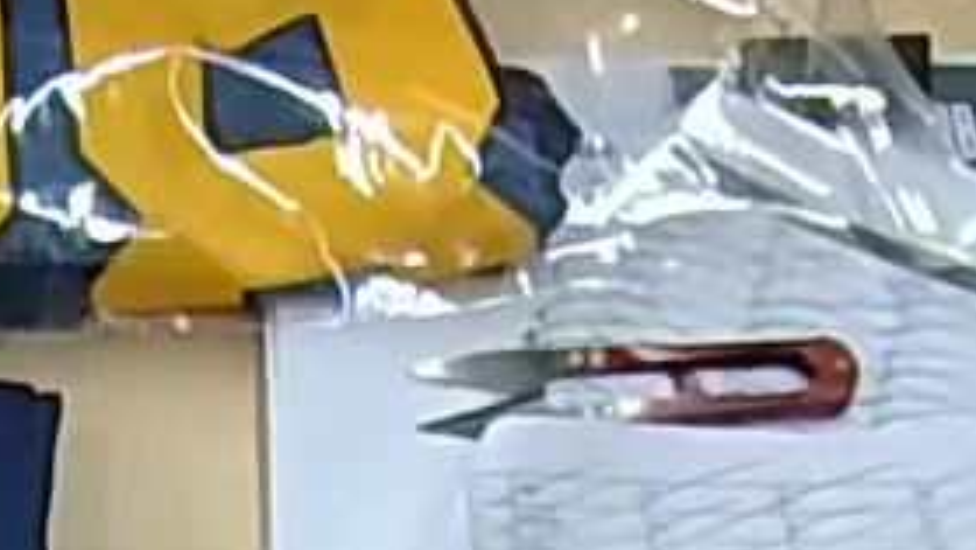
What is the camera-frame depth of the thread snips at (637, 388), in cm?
47.7
